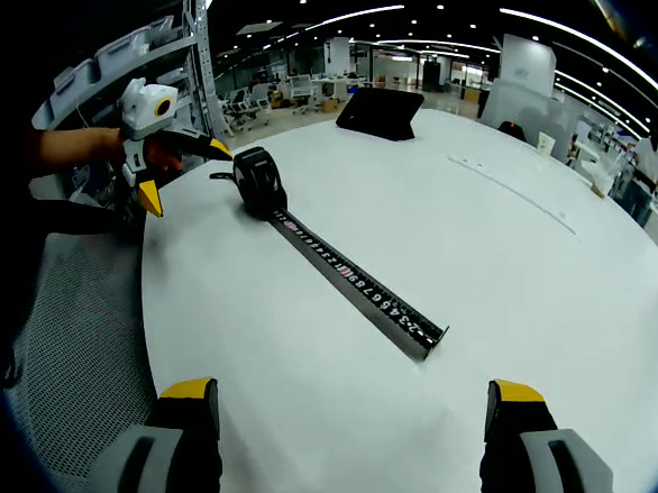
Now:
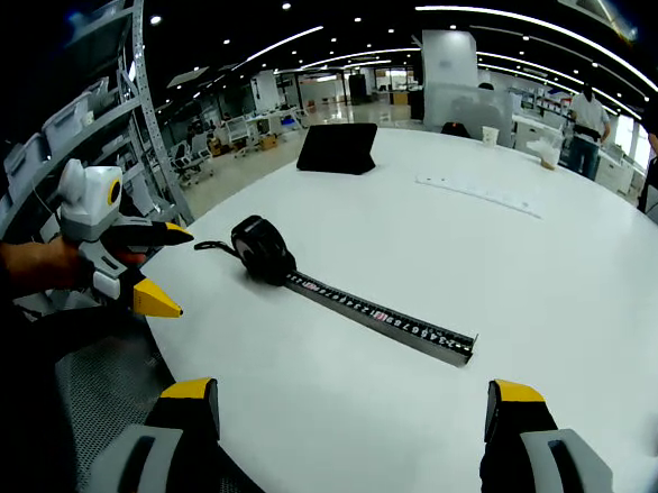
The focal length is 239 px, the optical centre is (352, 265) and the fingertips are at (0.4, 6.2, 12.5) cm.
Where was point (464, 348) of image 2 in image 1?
[426, 339]
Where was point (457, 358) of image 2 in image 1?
[414, 348]
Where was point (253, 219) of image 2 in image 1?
[255, 149]
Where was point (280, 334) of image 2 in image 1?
[242, 263]
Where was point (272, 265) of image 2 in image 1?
[260, 197]
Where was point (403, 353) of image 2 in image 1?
[354, 318]
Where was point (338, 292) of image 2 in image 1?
[314, 237]
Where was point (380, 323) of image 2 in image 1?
[340, 279]
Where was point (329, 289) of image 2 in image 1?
[307, 232]
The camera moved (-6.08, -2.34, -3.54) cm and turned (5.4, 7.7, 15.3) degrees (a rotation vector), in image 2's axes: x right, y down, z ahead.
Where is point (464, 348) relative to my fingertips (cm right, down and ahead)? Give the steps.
In image 1: (426, 339)
Lens distortion: too large to triangulate
Estimated depth ≈ 20.3 cm
Right of the camera ≈ 10.8 cm
Down from the camera ≈ 8.0 cm
From the fingertips = (right, down, depth) - fingertips = (10.8, 8.0, 20.3) - (0.4, 6.2, 12.5) = (10.4, 1.8, 7.8) cm
Between the fingers? no
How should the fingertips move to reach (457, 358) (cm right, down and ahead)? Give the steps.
In image 1: (414, 348)
Lens distortion: too large to triangulate
Estimated depth ≈ 20.5 cm
Right of the camera ≈ 10.3 cm
Down from the camera ≈ 9.1 cm
From the fingertips = (right, down, depth) - fingertips = (10.3, 9.1, 20.5) - (0.4, 6.2, 12.5) = (9.9, 2.9, 8.0) cm
Between the fingers? no
